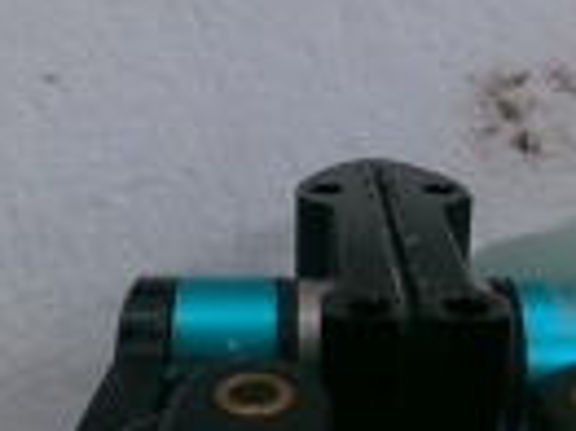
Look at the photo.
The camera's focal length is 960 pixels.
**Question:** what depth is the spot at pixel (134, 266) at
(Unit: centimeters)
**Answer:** roughly 12.3 centimetres

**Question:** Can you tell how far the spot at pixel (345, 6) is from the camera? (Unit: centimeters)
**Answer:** roughly 14.6 centimetres

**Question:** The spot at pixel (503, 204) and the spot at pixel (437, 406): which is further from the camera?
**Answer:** the spot at pixel (503, 204)

